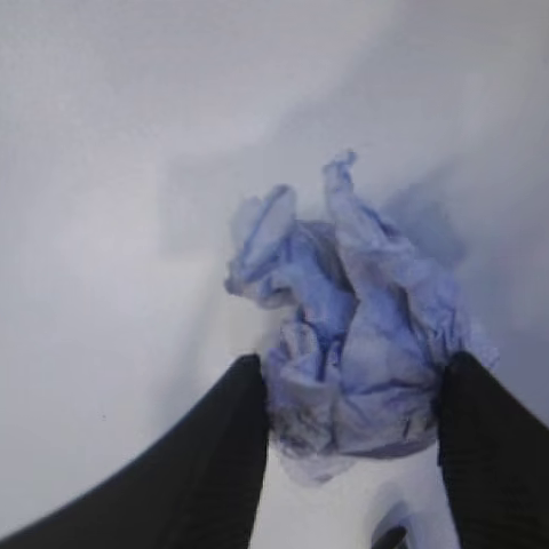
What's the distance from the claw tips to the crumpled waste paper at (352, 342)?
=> 0.5 in from the fingertips.
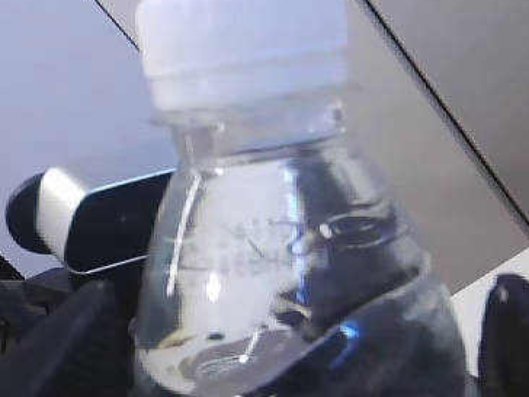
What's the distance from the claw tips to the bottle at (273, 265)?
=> 0.9 in from the fingertips.
